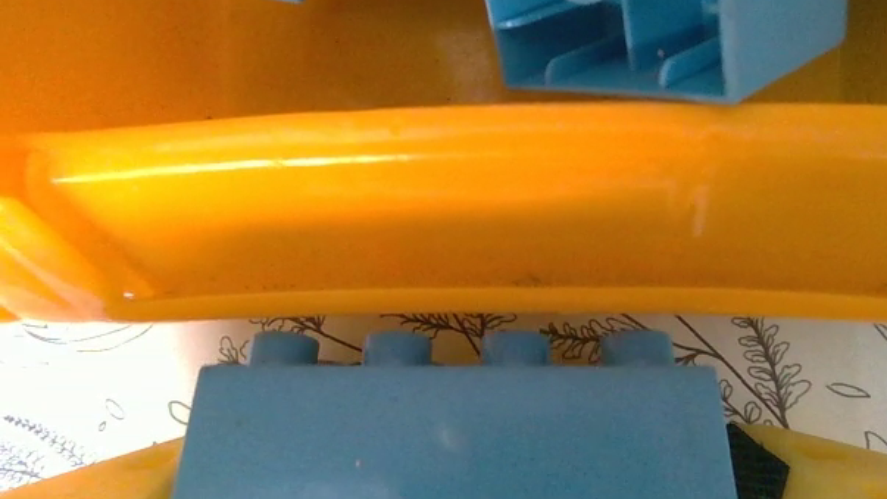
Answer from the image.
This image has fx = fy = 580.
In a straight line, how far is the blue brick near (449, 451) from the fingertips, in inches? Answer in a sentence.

Measured from the fingertips, the blue brick near (449, 451) is 1.1 in away.

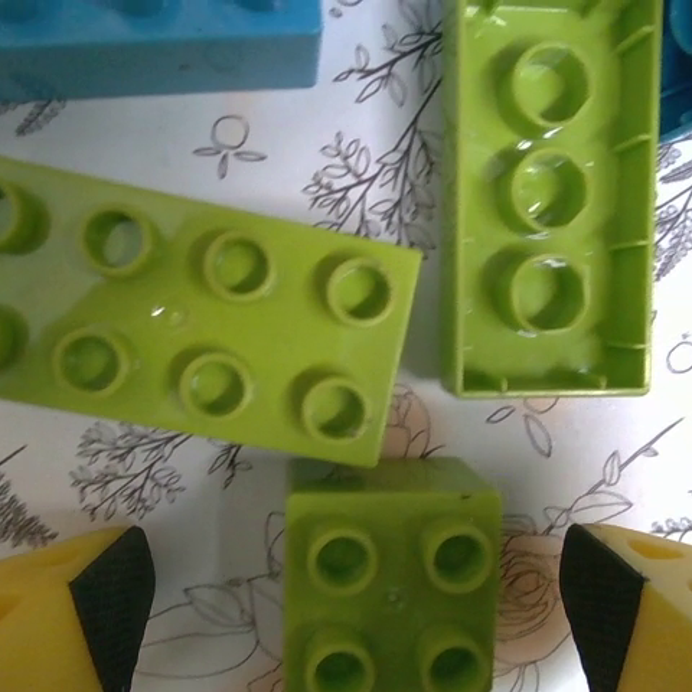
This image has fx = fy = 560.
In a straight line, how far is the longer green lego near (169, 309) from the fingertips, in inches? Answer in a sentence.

Measured from the fingertips, the longer green lego near (169, 309) is 2.0 in away.

